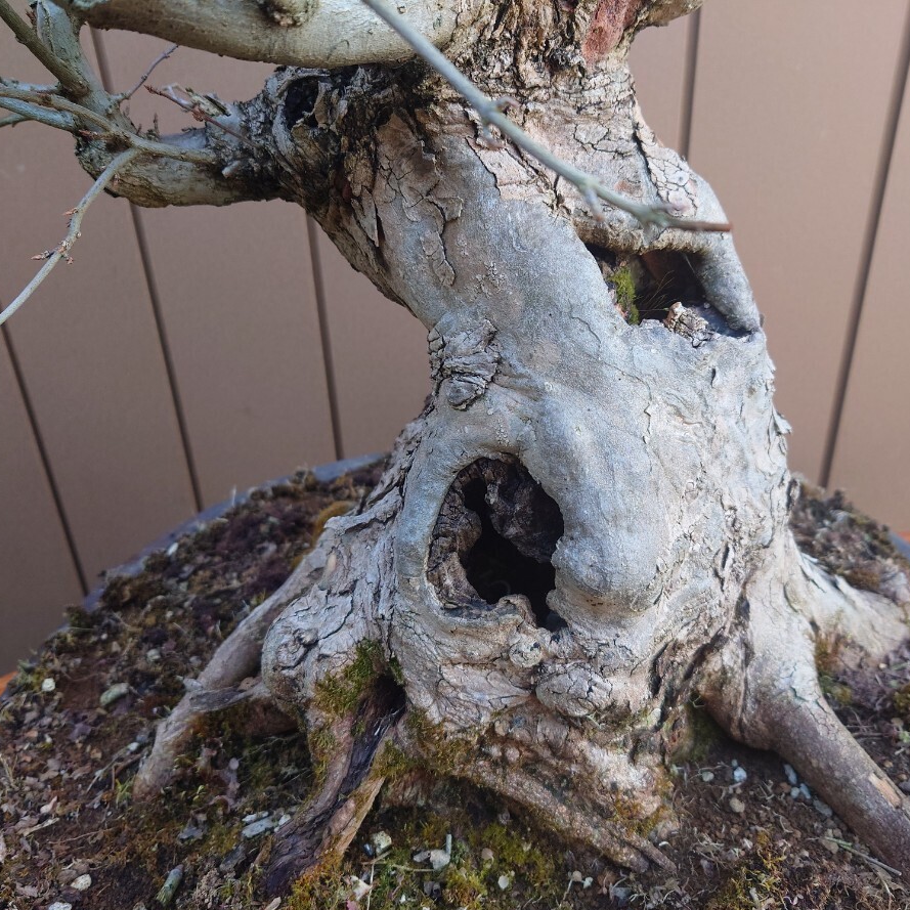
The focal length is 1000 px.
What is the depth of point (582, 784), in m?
0.324
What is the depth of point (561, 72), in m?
0.312
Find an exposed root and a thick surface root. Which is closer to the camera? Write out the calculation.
Exposed root: at (213, 688), depth ≈ 37.3 cm
Thick surface root: at (337, 788), depth ≈ 32.7 cm
Compare the depths: 32.7 < 37.3
Answer: thick surface root
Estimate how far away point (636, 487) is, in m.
0.299
